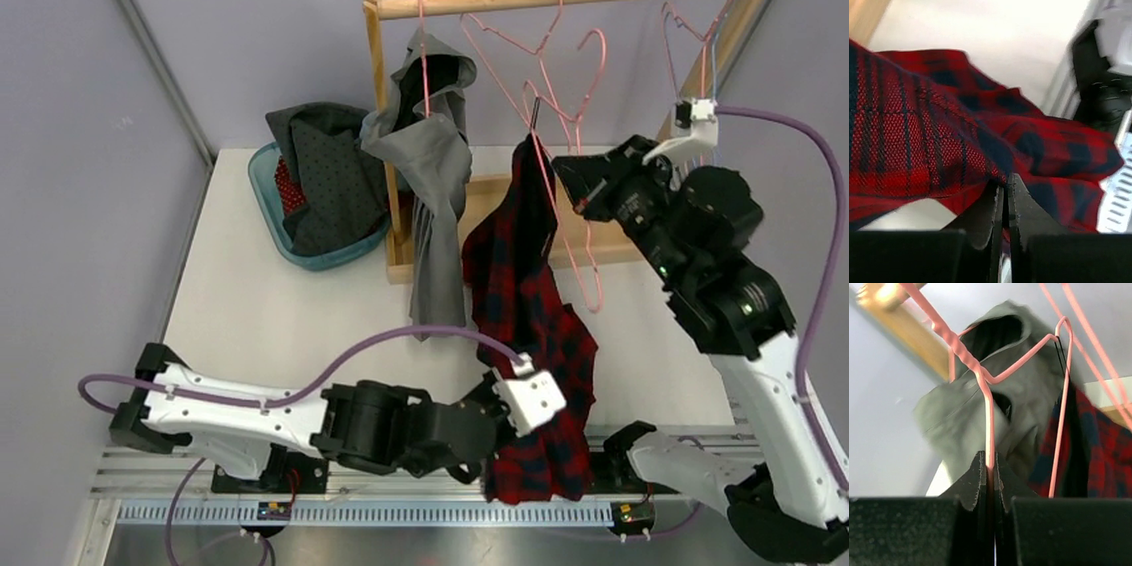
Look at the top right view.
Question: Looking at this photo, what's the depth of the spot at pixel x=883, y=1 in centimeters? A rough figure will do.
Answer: Around 56 centimetres

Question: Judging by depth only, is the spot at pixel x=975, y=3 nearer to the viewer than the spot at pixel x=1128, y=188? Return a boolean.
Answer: False

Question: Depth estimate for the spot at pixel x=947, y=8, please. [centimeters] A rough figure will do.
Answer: Around 55 centimetres

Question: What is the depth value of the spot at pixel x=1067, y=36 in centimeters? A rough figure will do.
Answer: Around 48 centimetres

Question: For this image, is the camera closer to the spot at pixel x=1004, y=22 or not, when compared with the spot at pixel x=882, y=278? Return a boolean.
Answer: False

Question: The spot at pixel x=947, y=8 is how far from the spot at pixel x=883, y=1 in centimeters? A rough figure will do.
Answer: Around 12 centimetres

